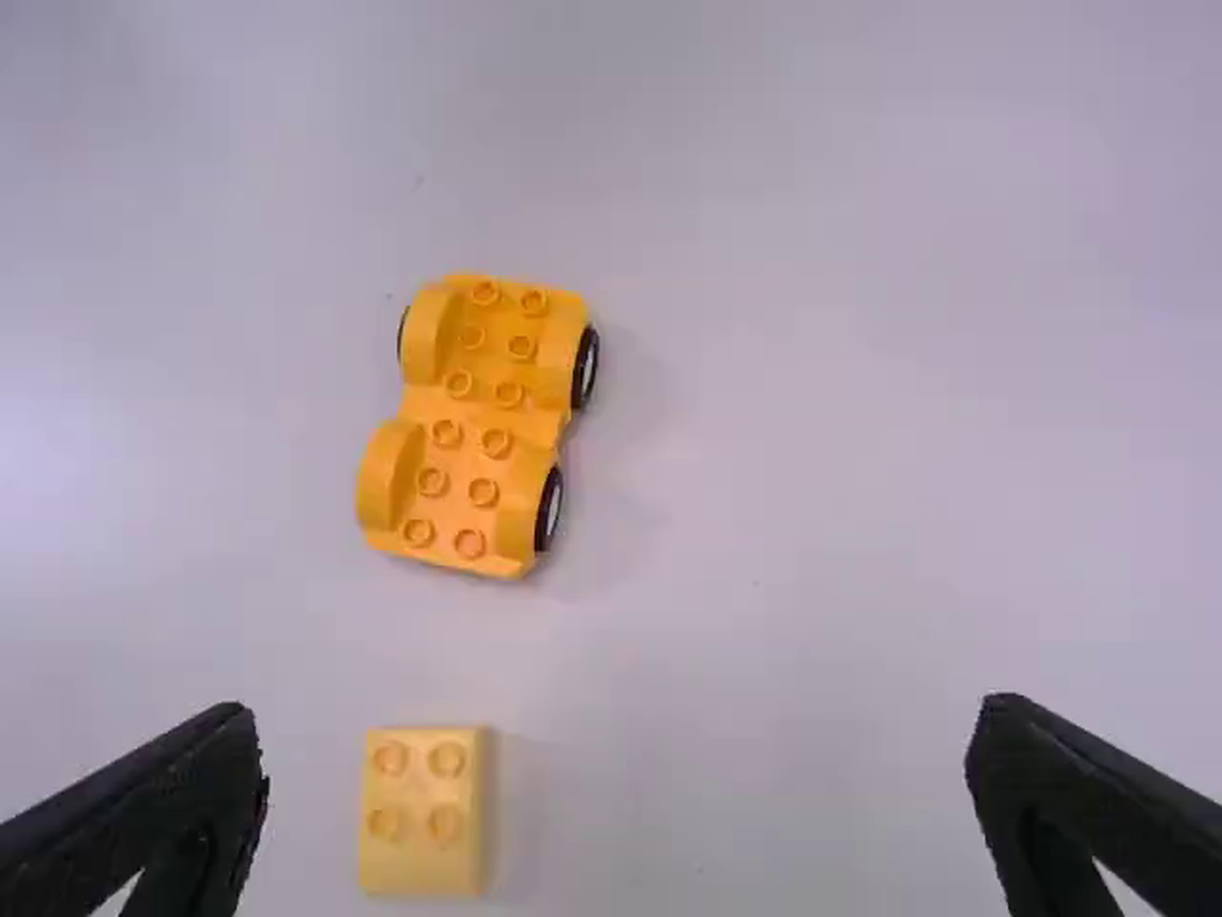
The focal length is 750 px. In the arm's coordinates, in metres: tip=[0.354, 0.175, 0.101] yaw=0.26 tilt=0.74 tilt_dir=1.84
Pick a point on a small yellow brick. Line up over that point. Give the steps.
Small yellow brick: pixel (426, 812)
Spot straight below the gripper: (623, 712)
Error right in the picture ≈ -0.054 m
Error up in the picture ≈ -0.026 m
Picture right, in the arm's axes = (cos(yaw), sin(yaw)) = (cos(0.26), sin(0.26)) = (0.966, 0.257)
Picture up, in the arm's axes = (-sin(yaw), cos(yaw)) = (-0.257, 0.966)
Move = error right × picture right + error up × picture up = -0.054 × (0.966, 0.257) + (-0.026) × (-0.257, 0.966) = (-0.045, -0.039) m
New position = tip + move = (0.354, 0.175) + (-0.045, -0.039) = (0.309, 0.136) m
Length of the move = √((-0.045)² + (-0.039)²) = 0.060 m
Lined up to begin with (within 0.02 m)? 0.060 ≥ 0.02, so no
